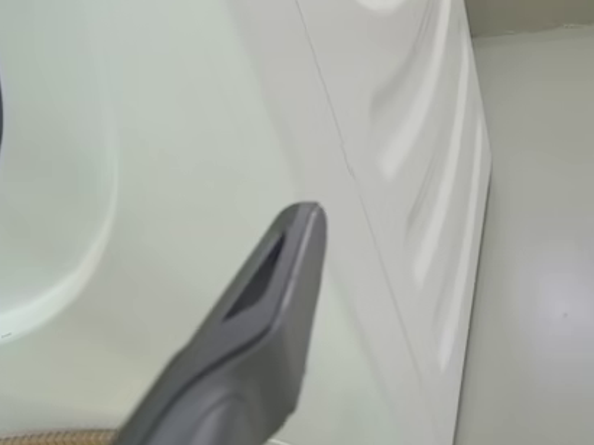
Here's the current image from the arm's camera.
How long would a straight line from the spot at (179,185) to the spot at (538,46) be?
Options: 269 centimetres | 185 centimetres | 87 centimetres | 127 centimetres
=> 87 centimetres
How long would a straight line from the spot at (216,161) to the spot at (282,19) be?
Options: 66 centimetres | 15 centimetres | 31 centimetres | 7 centimetres
=> 7 centimetres
How long would a straight line from the spot at (146,135) to the spot at (273,103) be?
Options: 1 centimetre | 2 centimetres | 7 centimetres | 3 centimetres
=> 7 centimetres
Are the camera and the spot at (146,135) separated by more than 54 centimetres?
Options: Yes | No
=> No
